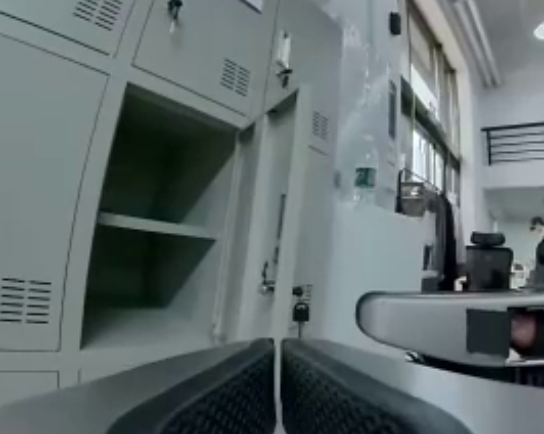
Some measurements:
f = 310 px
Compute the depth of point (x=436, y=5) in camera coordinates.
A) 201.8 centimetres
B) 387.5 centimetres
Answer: B
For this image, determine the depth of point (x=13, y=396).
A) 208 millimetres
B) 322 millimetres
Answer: B
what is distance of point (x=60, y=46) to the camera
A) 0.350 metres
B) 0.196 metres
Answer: A
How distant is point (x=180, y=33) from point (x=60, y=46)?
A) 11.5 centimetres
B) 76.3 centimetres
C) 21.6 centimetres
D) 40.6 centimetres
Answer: C
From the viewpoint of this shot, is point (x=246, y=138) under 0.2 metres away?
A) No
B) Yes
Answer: A
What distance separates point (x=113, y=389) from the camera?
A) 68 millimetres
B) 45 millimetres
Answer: A
